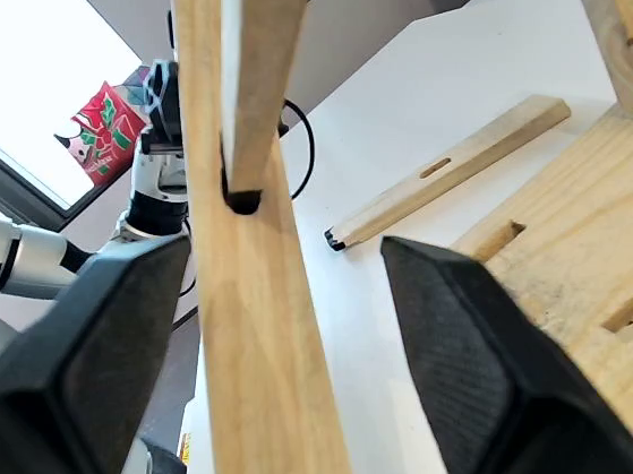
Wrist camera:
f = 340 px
To grasp the loose slotted bar at (452, 171), what opening width is needed? Tell me briefly.
33 mm, roughly.
how far away is the leg at (388, 212) from the camera in this shot
Answer in a sentence.
It's roughly 351 mm from the lens.
how far between the loose slotted bar at (452, 171) and the leg at (388, 212)
Answer in a sentence.
They're about 68 mm apart.
Depth to the loose slotted bar at (452, 171), please. Tell me briefly.
Roughly 318 mm.
